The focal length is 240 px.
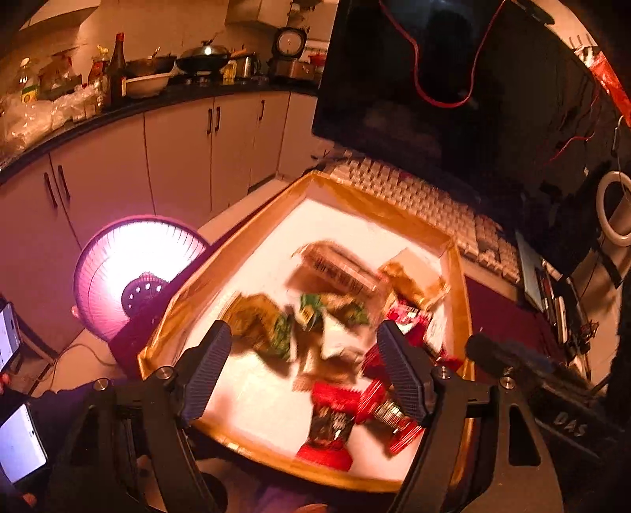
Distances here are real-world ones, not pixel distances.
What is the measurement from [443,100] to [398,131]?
10.6 centimetres

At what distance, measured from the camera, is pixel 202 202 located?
1.205 metres

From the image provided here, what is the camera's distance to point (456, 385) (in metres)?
0.062

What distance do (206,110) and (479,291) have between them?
3.847 feet

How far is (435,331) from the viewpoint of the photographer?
0.197m

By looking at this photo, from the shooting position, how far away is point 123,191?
706 millimetres

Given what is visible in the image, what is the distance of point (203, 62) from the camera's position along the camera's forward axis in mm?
878

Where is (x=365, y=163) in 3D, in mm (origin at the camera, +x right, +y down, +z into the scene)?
(110, -174, 406)

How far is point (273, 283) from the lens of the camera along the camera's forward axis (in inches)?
8.88

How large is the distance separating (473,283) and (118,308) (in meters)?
0.754

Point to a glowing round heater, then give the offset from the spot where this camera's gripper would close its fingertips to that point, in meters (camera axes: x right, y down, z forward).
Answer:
(134, 276), offset (-0.408, 0.006, 0.352)

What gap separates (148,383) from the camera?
0.209 feet

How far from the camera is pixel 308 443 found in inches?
4.78

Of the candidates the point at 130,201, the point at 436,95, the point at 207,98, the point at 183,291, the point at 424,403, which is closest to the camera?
the point at 424,403

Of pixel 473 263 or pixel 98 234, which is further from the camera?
pixel 98 234

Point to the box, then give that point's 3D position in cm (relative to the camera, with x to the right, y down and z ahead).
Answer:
(221,261), at (-6.7, 0.1, 18.9)

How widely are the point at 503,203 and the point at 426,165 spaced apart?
0.607ft

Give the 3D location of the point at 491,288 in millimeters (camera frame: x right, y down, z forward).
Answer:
(307, 47, 309)

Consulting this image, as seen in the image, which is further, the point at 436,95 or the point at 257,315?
the point at 436,95
